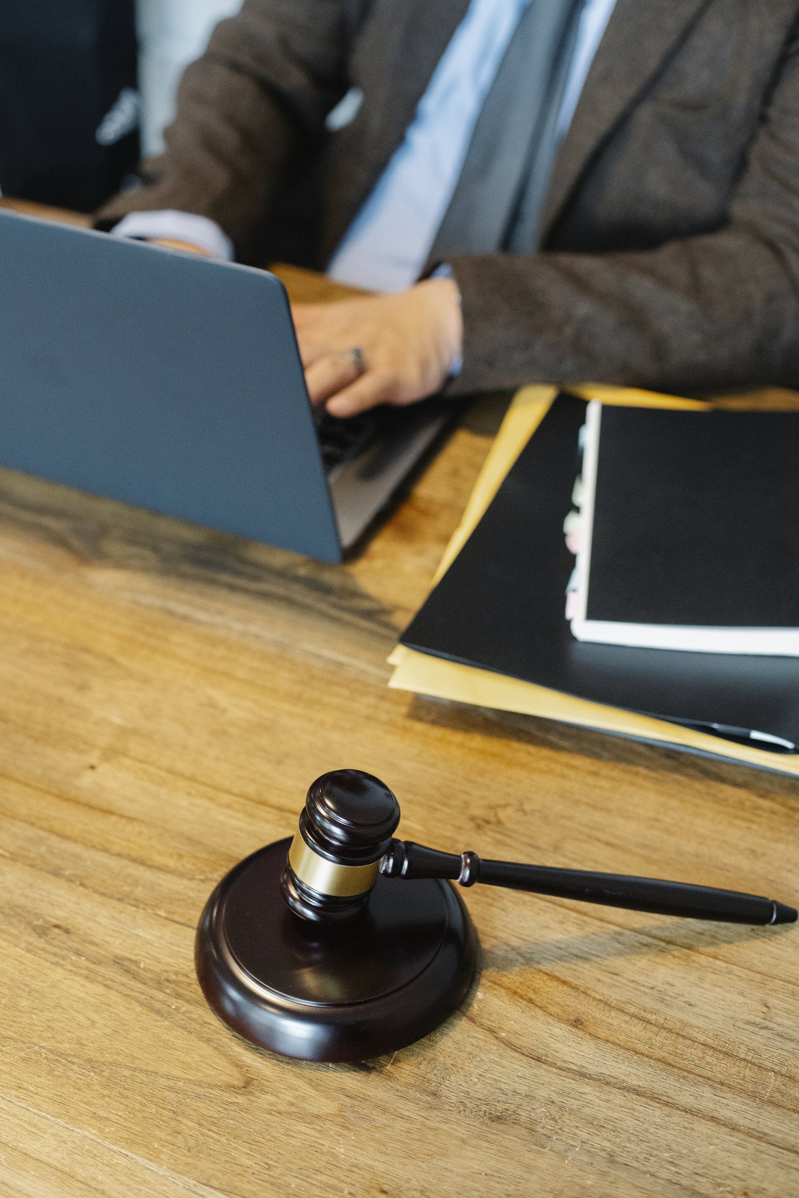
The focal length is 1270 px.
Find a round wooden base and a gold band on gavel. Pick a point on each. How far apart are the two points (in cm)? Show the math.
Round wooden base: pixel (332, 963), depth ≈ 48.2 cm
Gold band on gavel: pixel (330, 872), depth ≈ 46.9 cm
Offset across the image ≈ 3.7 cm
Depth offset = 48.2 − 46.9 = 1.3 cm
Distance = √(offset across the image² + depth offset²) = √(3.7² + 1.3²) = 3.9 cm
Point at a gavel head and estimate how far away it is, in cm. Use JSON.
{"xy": [339, 846], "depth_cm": 46.2}
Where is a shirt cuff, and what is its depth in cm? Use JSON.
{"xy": [177, 230], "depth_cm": 93.8}
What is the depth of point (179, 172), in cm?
98.1
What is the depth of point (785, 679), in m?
0.598
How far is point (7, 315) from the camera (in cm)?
58.9
